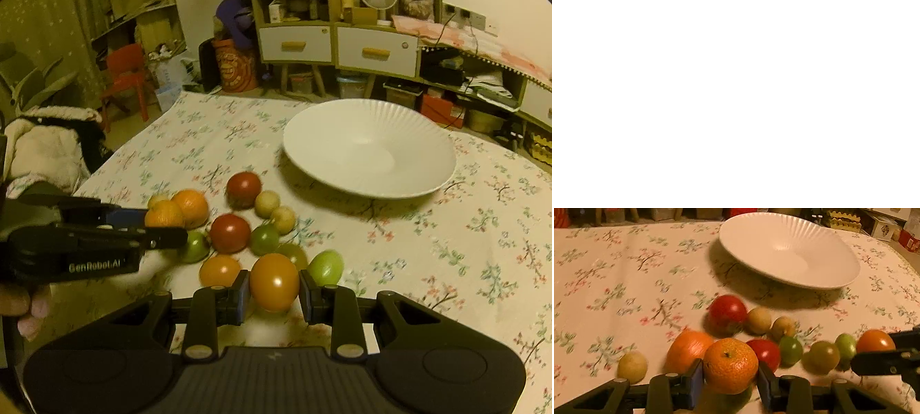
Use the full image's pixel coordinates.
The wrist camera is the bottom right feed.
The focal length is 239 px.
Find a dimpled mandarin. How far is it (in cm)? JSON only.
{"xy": [731, 365], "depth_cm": 13.7}
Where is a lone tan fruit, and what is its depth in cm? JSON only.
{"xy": [632, 367], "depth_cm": 18.1}
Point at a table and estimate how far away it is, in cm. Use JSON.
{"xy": [593, 284], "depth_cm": 26.9}
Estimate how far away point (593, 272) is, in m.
0.284
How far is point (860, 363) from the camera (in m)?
0.152
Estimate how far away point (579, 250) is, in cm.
32.3
